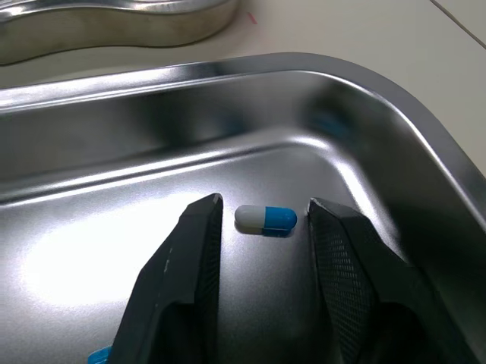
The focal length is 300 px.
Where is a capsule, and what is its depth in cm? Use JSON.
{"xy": [267, 218], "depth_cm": 10.1}
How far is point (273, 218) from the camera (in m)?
0.101
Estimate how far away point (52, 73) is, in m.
0.127
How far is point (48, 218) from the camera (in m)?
0.097
